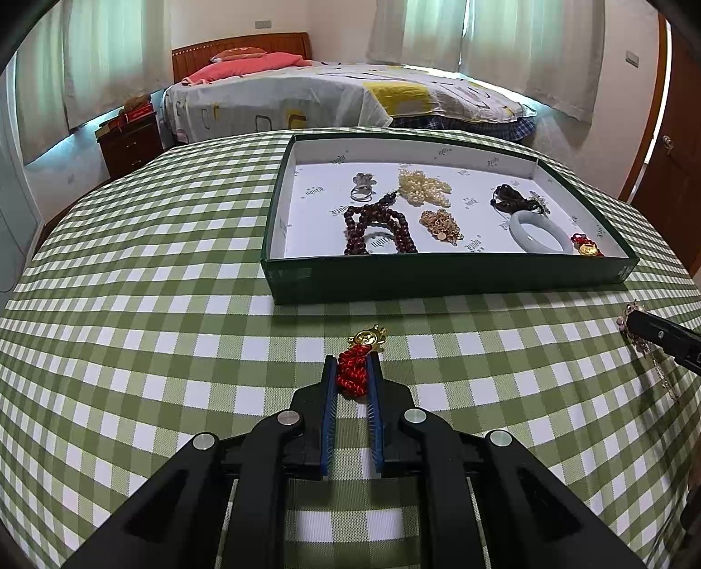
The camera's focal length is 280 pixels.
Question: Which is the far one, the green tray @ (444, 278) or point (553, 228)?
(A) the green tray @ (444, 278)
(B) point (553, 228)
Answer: (B) point (553, 228)

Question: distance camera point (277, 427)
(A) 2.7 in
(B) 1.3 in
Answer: (A) 2.7 in

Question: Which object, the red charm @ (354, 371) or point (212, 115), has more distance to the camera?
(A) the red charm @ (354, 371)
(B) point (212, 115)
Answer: (B) point (212, 115)

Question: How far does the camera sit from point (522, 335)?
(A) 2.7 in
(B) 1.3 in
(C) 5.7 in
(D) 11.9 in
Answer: (C) 5.7 in

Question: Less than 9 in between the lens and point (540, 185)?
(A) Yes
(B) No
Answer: (B) No

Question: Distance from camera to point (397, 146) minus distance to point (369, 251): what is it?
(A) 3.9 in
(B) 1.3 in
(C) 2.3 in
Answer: (A) 3.9 in

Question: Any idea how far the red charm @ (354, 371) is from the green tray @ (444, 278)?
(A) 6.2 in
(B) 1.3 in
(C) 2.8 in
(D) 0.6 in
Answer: (C) 2.8 in

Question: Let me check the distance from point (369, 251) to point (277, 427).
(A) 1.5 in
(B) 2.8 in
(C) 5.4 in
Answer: (C) 5.4 in

